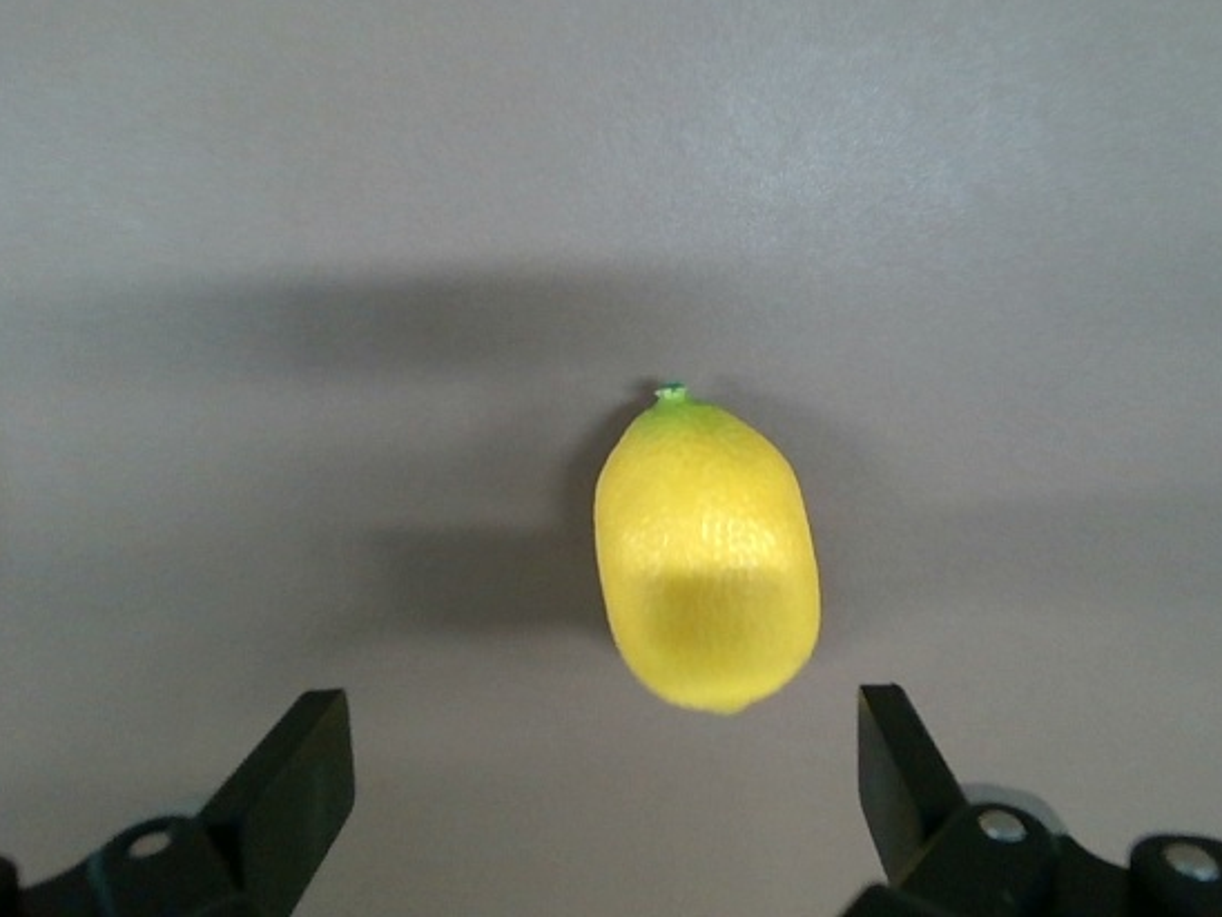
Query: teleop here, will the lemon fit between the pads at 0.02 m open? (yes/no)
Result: No.
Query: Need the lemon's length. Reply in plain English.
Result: In the real world, the longest dimension of the lemon is about 0.093 m.
